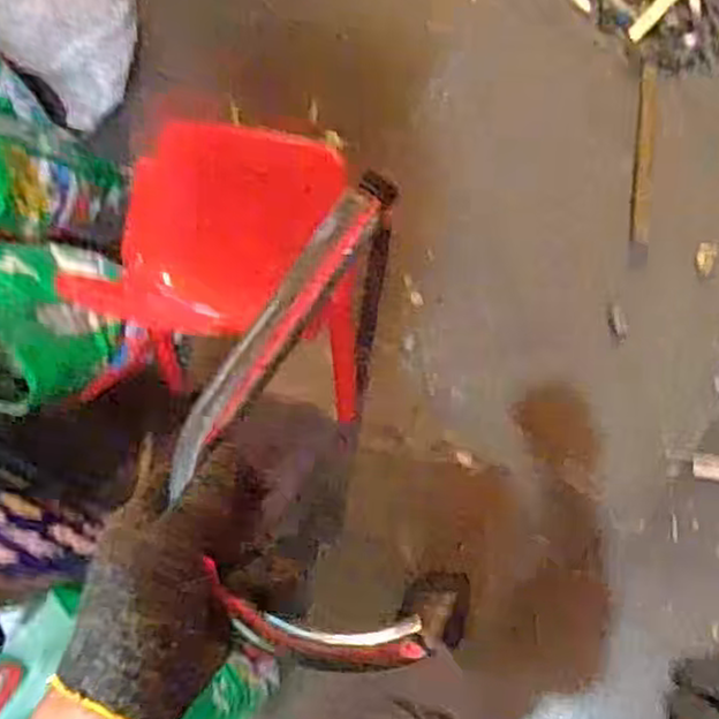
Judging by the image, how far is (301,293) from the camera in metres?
0.42

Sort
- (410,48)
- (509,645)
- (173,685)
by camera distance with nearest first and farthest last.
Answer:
(173,685) < (509,645) < (410,48)

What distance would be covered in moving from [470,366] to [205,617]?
3.286 feet

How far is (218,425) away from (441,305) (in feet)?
3.25

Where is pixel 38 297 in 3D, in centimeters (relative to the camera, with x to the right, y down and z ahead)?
(-42.4, -6.9, 120.0)

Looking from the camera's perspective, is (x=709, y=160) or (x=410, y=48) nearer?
(x=709, y=160)

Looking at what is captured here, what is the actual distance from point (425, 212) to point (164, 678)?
1.10m

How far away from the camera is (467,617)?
1.26 m

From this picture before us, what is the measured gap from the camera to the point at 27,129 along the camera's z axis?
145.2 cm

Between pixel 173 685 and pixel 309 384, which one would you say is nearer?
pixel 173 685

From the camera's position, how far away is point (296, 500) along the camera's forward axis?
127.0 centimetres

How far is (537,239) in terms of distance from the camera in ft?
4.47

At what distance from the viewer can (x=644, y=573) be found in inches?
48.79

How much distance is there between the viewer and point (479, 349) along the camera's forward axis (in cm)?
136.1

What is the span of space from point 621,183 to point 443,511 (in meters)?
0.60

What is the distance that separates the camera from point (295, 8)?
163.9cm

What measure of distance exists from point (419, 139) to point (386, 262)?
21.9 cm

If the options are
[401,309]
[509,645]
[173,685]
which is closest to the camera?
[173,685]

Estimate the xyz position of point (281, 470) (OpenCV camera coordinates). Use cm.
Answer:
(-11.3, 17.5, 126.0)

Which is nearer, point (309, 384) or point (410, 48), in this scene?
point (309, 384)

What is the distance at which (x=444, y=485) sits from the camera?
1.30 metres

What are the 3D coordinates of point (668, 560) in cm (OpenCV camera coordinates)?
(49.2, 32.0, 124.7)

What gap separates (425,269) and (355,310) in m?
0.14
